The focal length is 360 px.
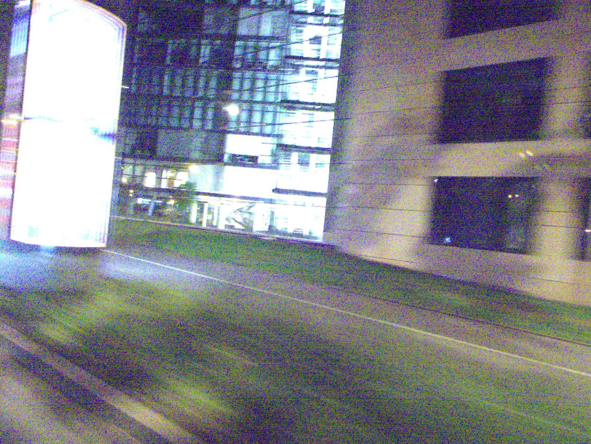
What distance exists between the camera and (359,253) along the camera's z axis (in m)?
13.6

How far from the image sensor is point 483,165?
449 inches

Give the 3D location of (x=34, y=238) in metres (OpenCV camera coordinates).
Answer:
(-3.78, 0.23, 5.41)

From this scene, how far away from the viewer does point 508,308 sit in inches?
274

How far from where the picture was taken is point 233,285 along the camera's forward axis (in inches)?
298

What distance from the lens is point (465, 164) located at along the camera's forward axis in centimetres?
1171

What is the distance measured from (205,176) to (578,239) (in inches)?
1449

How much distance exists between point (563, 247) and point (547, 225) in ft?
2.34

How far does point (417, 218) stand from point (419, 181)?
1217 millimetres

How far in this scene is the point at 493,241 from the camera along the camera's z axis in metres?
11.1

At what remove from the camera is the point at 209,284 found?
7.46m

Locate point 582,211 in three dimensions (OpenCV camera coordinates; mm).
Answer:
(8425, -288, 10442)

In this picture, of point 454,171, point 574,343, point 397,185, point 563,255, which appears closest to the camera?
point 574,343

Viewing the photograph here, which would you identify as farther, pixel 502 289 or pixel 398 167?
pixel 398 167

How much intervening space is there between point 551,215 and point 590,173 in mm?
1414

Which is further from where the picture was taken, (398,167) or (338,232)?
(338,232)

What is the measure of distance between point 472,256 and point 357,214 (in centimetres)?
426

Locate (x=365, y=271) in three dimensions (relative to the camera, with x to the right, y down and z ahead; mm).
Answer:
(1786, 1207, 9165)

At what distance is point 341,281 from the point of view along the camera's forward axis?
8.60 m

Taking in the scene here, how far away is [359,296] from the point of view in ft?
25.6

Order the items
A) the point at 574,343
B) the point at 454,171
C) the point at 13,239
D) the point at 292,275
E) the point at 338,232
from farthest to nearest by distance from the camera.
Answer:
the point at 338,232 → the point at 454,171 → the point at 292,275 → the point at 574,343 → the point at 13,239

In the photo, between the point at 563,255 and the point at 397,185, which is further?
the point at 397,185

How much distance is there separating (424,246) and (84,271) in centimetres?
1008
